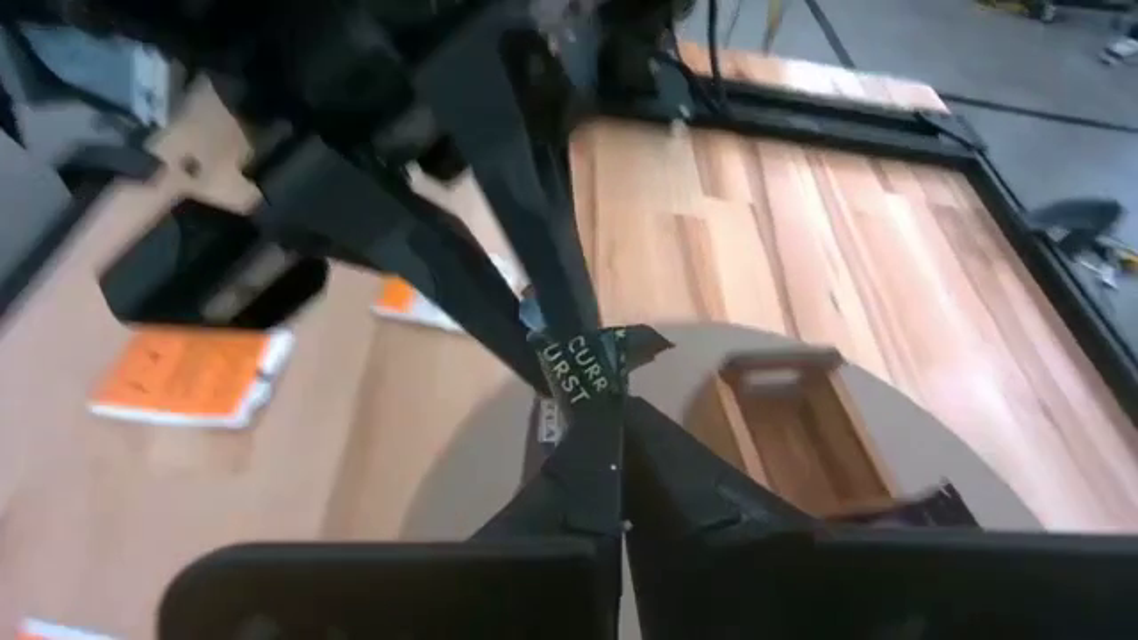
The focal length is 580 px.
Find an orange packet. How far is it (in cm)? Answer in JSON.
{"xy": [187, 379], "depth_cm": 30.9}
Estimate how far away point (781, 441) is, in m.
0.338
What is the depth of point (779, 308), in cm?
41.9
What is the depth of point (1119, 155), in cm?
249.8
